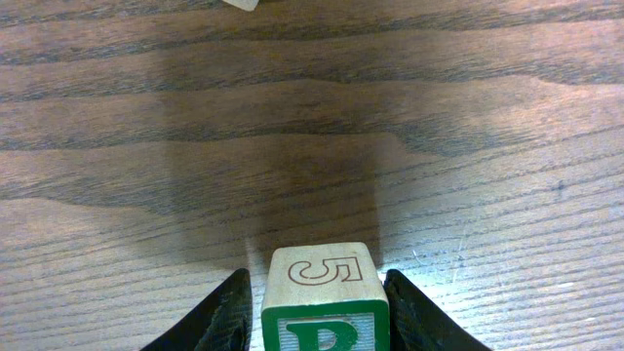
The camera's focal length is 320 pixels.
**Is 4.4cm more than the distance from the fingertips to the wooden cube located at (x=326, y=300)? Answer in JSON.**
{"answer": true}

